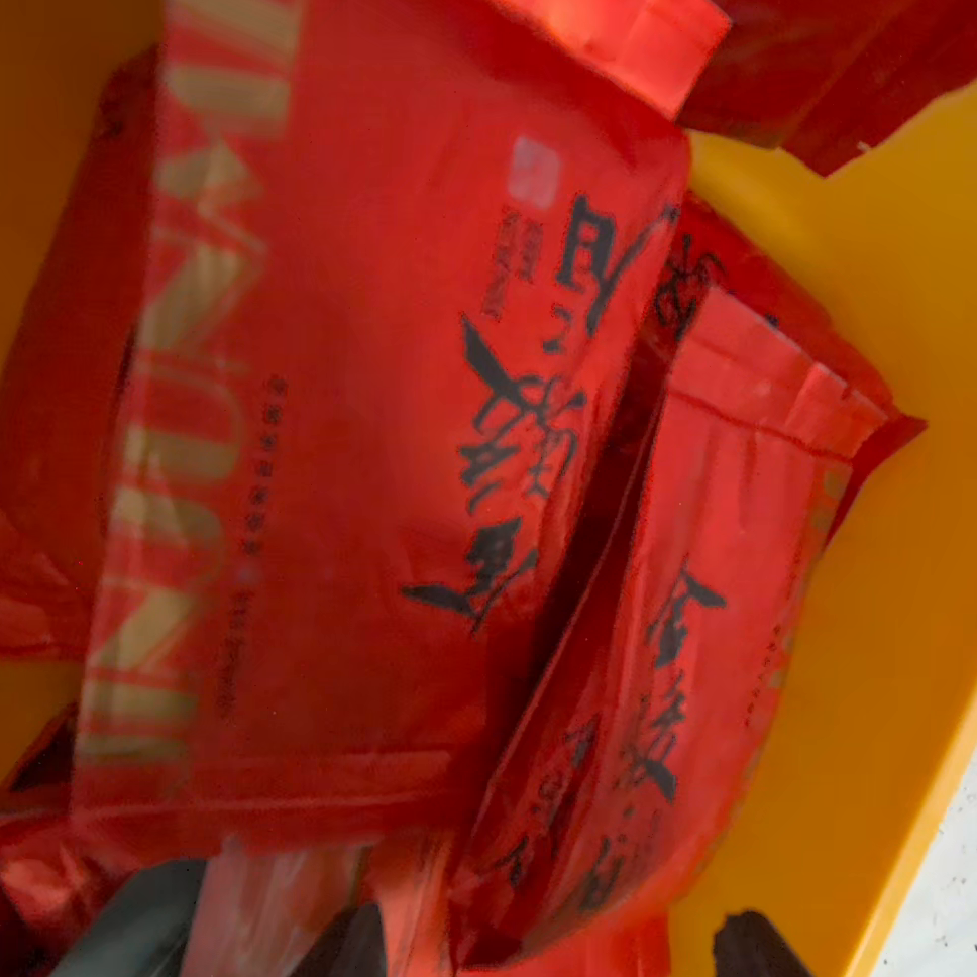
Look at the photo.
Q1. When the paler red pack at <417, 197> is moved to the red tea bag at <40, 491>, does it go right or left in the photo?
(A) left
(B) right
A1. (A)

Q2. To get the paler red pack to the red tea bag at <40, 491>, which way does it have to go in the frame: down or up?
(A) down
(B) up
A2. (A)

